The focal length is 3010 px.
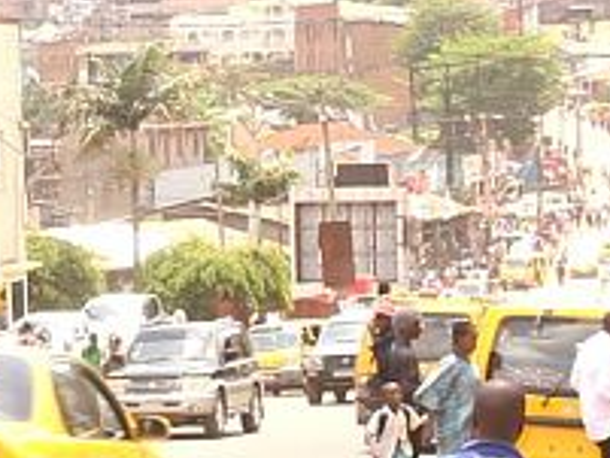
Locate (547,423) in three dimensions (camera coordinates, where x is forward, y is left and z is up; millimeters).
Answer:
(22912, -1838, -1473)

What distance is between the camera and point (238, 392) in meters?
42.5

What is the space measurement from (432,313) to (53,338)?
22993mm

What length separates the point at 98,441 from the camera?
52.4 feet

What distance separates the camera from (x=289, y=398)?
5946cm

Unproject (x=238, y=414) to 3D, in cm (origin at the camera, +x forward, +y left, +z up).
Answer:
(4272, 95, -263)

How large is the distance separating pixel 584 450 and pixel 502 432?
12885 mm

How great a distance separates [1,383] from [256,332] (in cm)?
4864

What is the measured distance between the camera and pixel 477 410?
33.3 ft

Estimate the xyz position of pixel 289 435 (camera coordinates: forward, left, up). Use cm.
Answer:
(4063, 20, -279)

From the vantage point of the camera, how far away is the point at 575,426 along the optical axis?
22.8 metres

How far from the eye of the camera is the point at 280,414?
49.9m

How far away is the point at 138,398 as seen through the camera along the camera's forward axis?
4143 cm

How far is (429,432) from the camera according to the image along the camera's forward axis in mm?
25117

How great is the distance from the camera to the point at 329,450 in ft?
117
